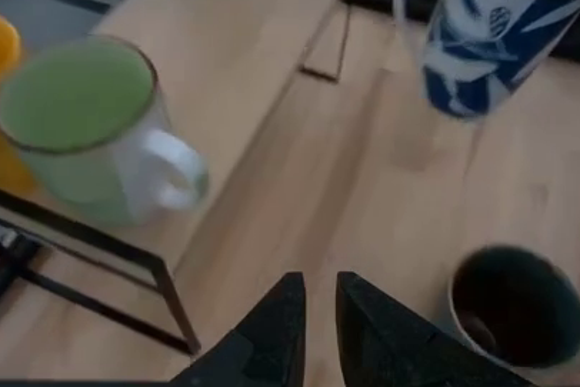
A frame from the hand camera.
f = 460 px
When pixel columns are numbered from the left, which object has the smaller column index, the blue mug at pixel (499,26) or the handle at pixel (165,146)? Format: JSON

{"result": "the handle"}

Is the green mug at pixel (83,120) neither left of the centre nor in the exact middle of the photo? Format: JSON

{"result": "no"}

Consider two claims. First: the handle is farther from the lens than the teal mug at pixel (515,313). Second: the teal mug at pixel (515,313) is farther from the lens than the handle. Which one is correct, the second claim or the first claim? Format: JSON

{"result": "the second claim"}

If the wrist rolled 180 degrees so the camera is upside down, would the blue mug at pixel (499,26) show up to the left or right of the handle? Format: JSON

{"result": "left"}

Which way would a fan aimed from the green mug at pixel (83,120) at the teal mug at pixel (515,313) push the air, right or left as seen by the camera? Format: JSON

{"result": "right"}

